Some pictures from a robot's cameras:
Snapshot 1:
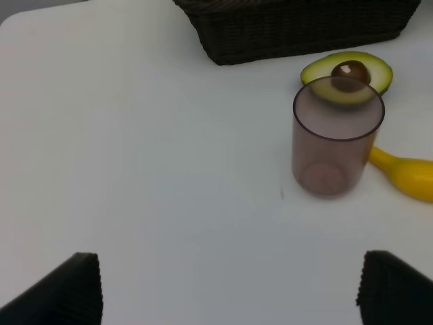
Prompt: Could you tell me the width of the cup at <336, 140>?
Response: roughly 6.6 cm

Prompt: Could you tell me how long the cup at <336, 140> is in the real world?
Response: About 10.4 cm, I think.

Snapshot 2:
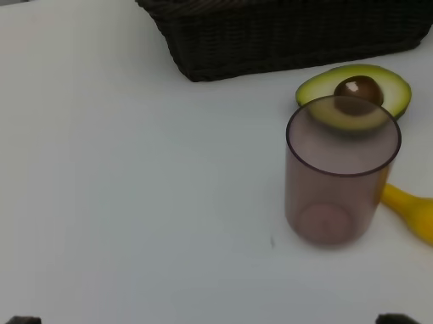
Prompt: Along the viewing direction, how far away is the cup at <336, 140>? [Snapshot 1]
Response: Close to 29.5 cm.

